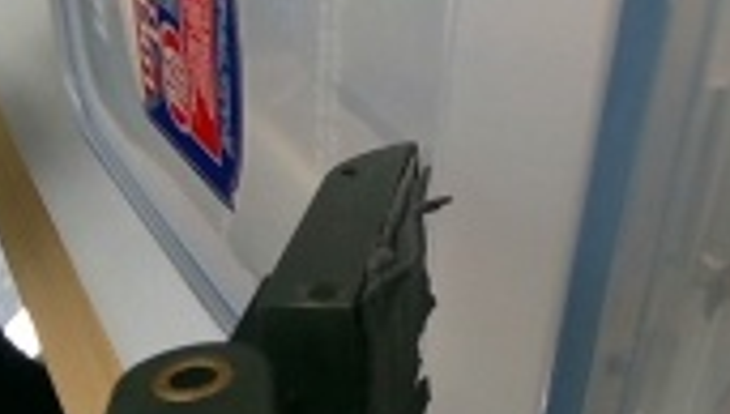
Operator: does the spot at column 177, row 142 sit closer to the lens than the spot at column 608, row 91 does
Write 1 for yes and 0 for no.
Robot: 0
Operator: I'd like the distance from the camera to the spot at column 249, row 386. In centimeters, please. A rough figure will do.
Robot: 7 centimetres
Operator: Between the spot at column 646, row 104 and the spot at column 189, row 49, what's closest to the camera?
Robot: the spot at column 646, row 104
Operator: Compare the depth of the spot at column 569, row 6 and the spot at column 262, row 219. Which is farther?
Robot: the spot at column 262, row 219
